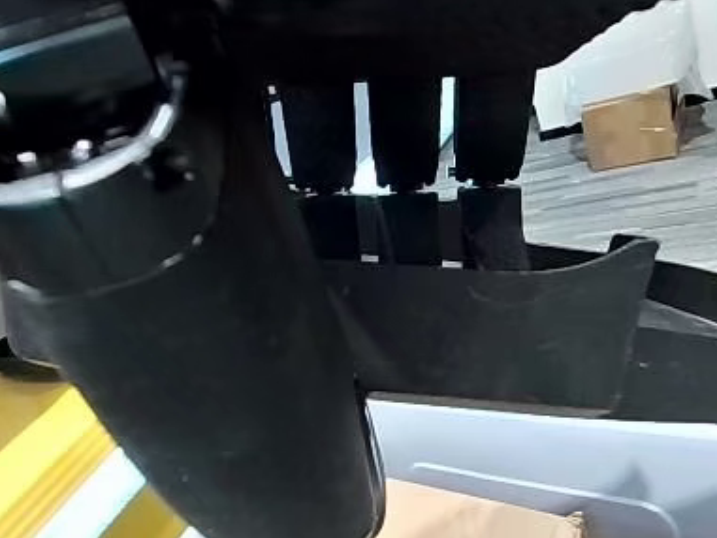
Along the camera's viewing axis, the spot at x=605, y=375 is 3 inches out.
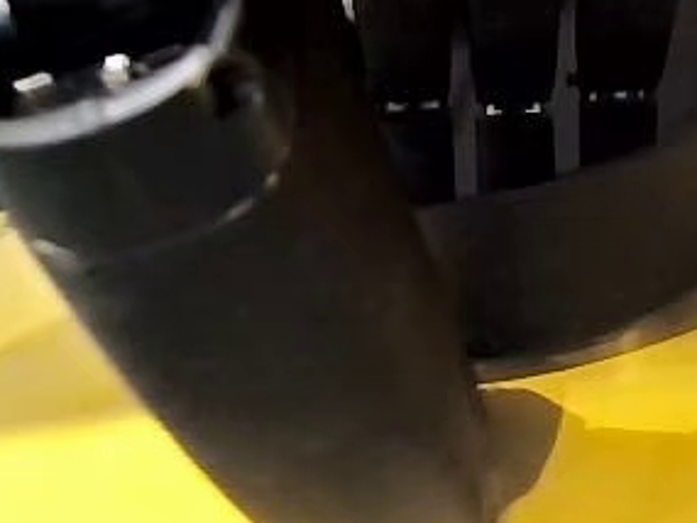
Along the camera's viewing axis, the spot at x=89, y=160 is 2 inches out.
